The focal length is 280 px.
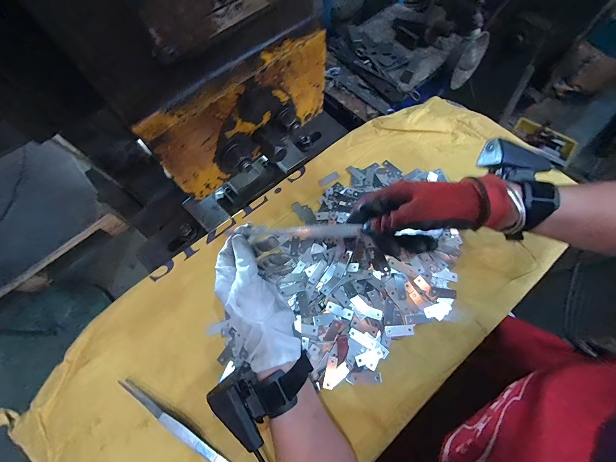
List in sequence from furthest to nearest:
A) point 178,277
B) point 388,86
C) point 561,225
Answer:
point 388,86 → point 178,277 → point 561,225

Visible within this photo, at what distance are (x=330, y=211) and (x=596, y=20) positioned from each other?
1345 millimetres

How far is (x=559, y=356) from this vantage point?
15.60 inches

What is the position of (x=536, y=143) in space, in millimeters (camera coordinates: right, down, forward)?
(899, -345, 1084)

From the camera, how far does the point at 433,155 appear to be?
444 mm

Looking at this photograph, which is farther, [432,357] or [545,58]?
[545,58]

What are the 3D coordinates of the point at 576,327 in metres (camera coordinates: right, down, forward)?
(0.443, 0.159, 0.454)

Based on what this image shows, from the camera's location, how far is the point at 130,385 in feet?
1.06

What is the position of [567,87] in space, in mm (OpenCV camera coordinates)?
(1194, -662, 1266)

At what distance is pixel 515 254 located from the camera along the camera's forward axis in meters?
0.38

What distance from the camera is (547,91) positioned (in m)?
1.30

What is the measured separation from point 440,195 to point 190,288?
329mm

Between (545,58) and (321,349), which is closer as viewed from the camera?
(321,349)

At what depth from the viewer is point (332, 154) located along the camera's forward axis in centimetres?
45.0

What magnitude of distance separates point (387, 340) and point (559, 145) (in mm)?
1225

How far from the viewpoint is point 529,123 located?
117.6 centimetres

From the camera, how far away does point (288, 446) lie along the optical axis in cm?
26.1

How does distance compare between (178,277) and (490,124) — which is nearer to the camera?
(178,277)

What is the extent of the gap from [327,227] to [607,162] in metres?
1.32

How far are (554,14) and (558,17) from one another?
29 millimetres

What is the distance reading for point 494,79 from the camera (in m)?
1.04

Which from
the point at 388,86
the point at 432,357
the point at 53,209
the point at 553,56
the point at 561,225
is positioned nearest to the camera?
the point at 561,225

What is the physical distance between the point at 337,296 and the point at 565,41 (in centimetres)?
146.8
